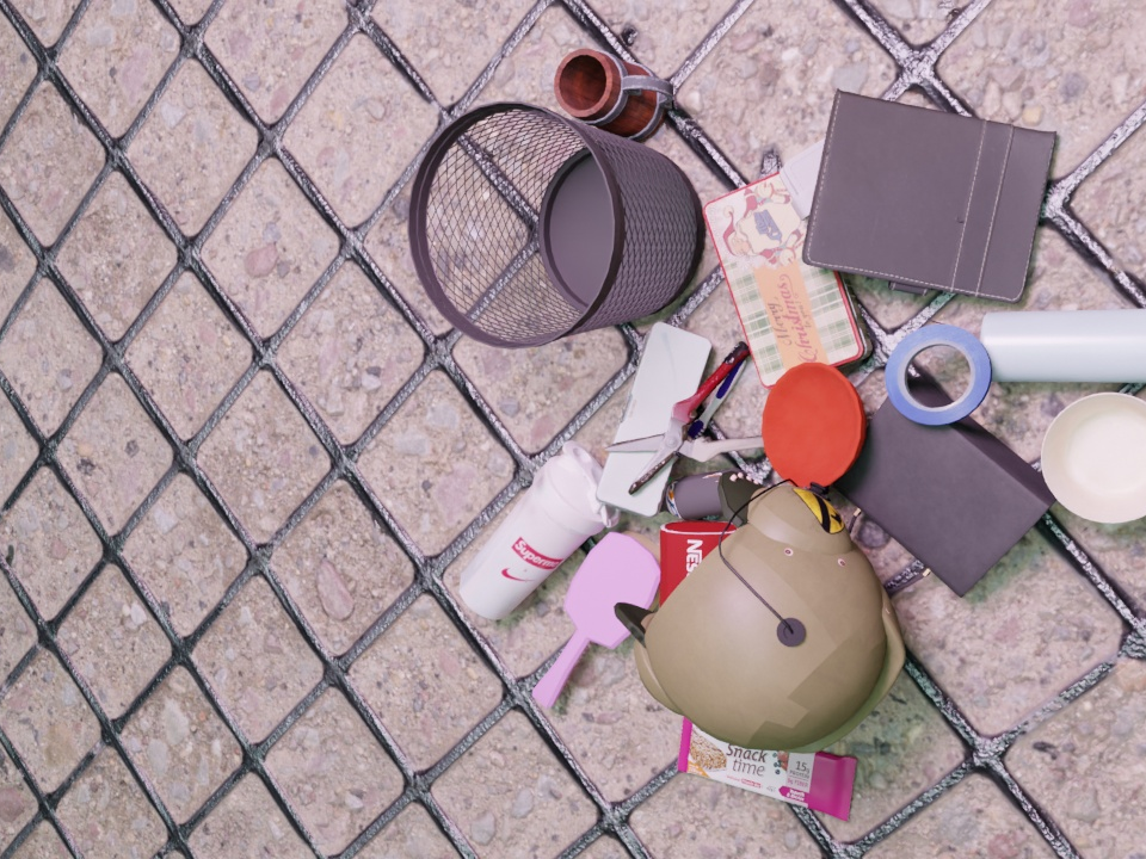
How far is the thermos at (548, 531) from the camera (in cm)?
121.4
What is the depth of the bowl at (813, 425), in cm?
105.6
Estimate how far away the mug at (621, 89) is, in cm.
111.4
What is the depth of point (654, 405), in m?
1.100
